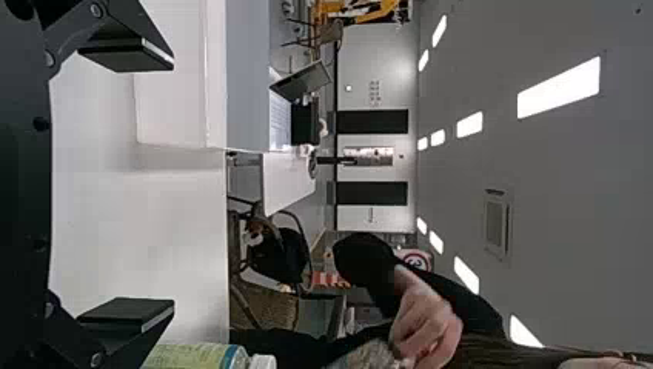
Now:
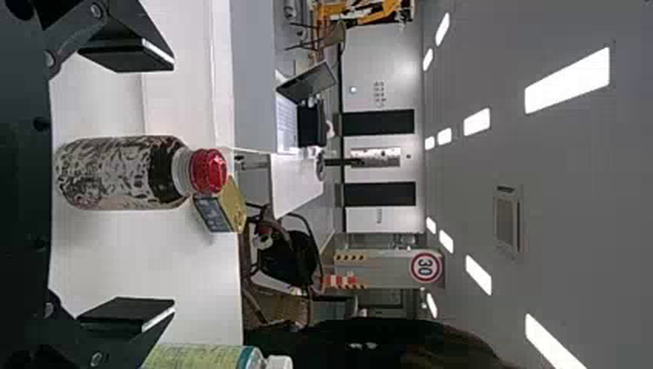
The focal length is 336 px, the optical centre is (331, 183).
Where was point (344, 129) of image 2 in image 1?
[338, 128]
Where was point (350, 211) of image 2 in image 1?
[341, 209]
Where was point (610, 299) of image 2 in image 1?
[592, 302]
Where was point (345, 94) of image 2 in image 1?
[341, 92]
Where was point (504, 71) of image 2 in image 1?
[498, 75]
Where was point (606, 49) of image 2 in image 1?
[597, 59]
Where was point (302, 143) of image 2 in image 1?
[295, 141]
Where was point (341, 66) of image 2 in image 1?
[337, 64]
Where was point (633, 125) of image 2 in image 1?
[620, 133]
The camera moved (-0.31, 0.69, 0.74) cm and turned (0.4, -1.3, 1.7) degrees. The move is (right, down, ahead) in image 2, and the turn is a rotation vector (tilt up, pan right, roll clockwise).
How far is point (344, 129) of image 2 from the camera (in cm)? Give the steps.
Match in image 1: (338, 128)
Lens distortion: small
Without the rotation = (338, 128) rotated by (-0.4, 1.3, -1.7) degrees = (344, 130)
Disparity in y = 130 - 129 = 1 px, too small to triangulate
Depth ≈ 692.7 cm
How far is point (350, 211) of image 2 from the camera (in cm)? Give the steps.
Match in image 1: (341, 209)
Lens distortion: small
Without the rotation = (341, 209) rotated by (-0.4, 1.3, -1.7) degrees = (349, 211)
Disparity in x = 349 - 350 = -1 px, too small to triangulate
Depth ≈ 706.4 cm
